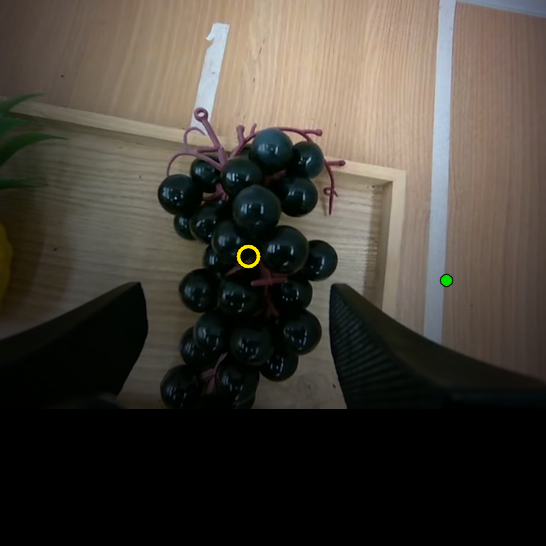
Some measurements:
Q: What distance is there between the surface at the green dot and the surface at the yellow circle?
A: 5.4 inches
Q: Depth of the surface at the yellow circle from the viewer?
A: 5.9 inches
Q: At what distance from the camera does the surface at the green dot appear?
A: 8.3 inches
